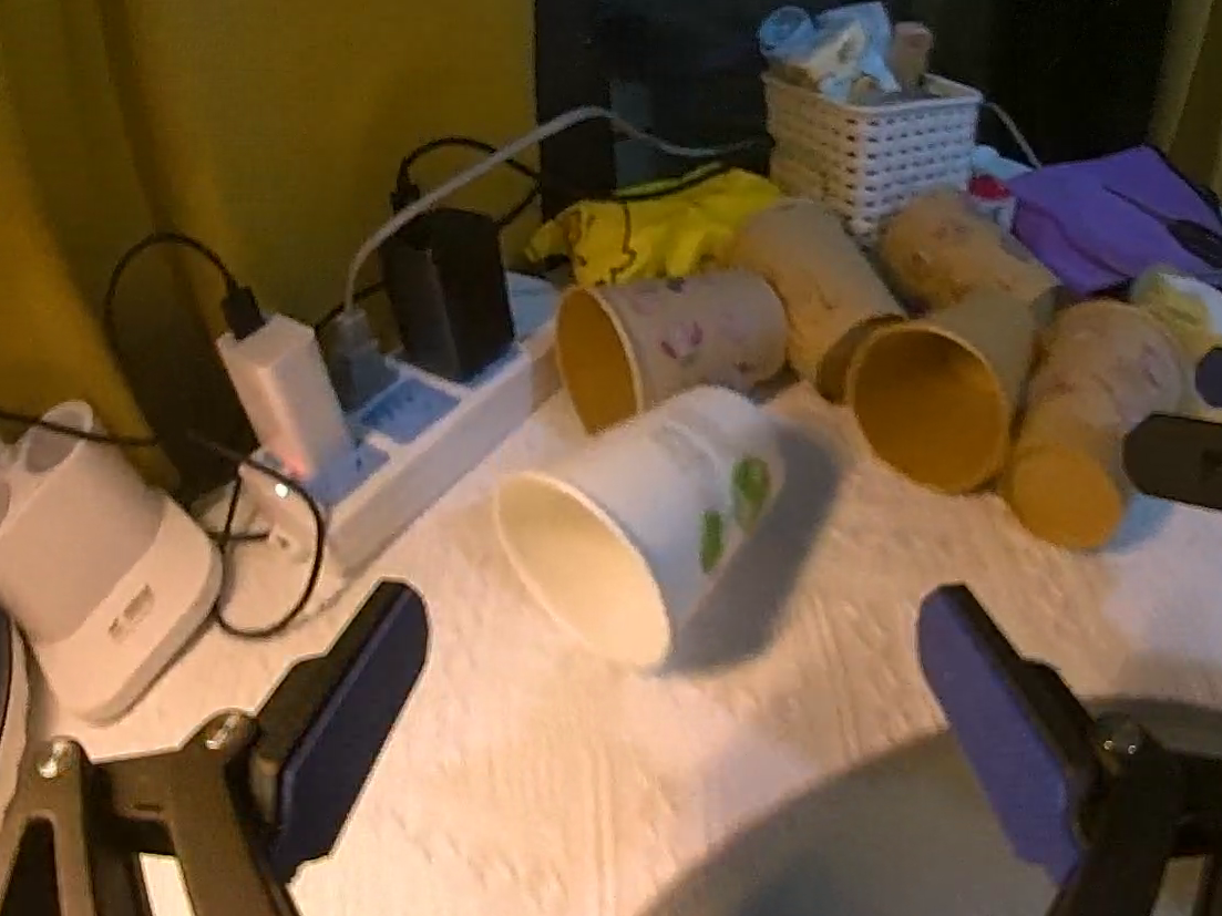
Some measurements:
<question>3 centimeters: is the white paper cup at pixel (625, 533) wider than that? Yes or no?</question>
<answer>yes</answer>
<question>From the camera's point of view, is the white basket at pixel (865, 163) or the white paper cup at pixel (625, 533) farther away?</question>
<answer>the white basket</answer>
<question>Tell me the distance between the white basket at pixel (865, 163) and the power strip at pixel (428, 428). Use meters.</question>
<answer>approx. 0.248 meters</answer>
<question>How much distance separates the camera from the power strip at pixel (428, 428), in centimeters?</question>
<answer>approx. 26.7 centimeters</answer>
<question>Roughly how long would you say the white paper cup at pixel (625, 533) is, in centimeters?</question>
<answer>approx. 9.5 centimeters</answer>
